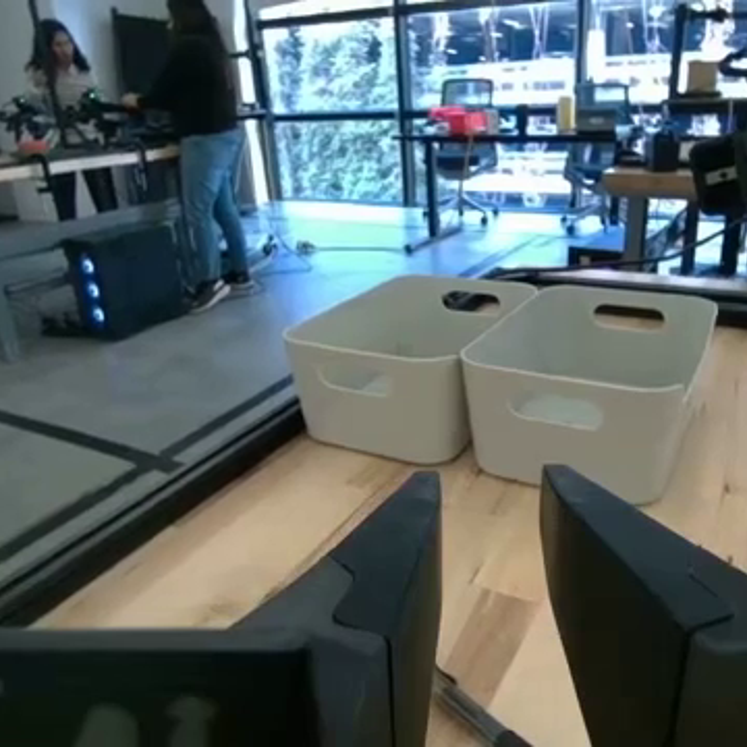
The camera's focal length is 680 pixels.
tcp to the white bin at pixel x=577, y=382 along the approach axis, how far
Report lengths in centimeters. Just the number. -> 26
Left or right: where is the white bin at pixel x=577, y=382 relative to the jaws? -> right
